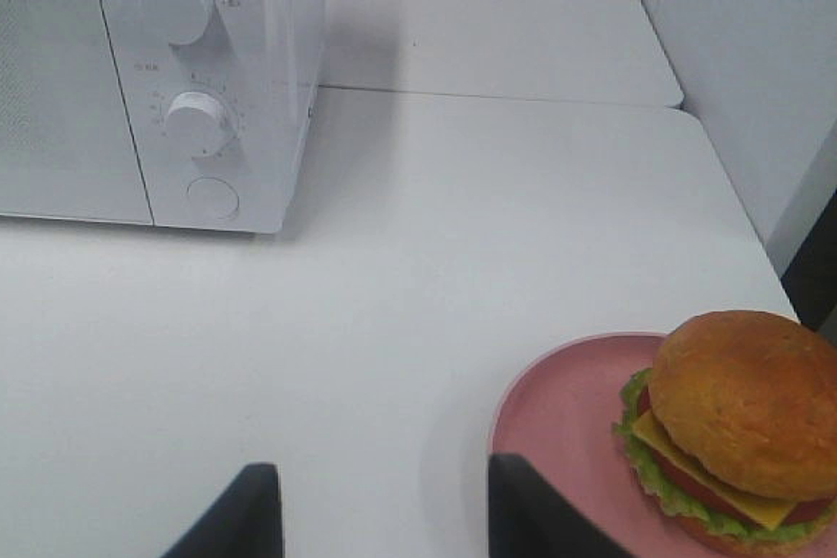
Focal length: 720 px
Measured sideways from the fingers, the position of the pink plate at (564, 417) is 117 mm to the right.
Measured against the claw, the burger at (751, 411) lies right.
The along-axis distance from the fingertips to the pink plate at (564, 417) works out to 279 mm.
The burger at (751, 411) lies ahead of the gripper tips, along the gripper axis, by 187 mm.
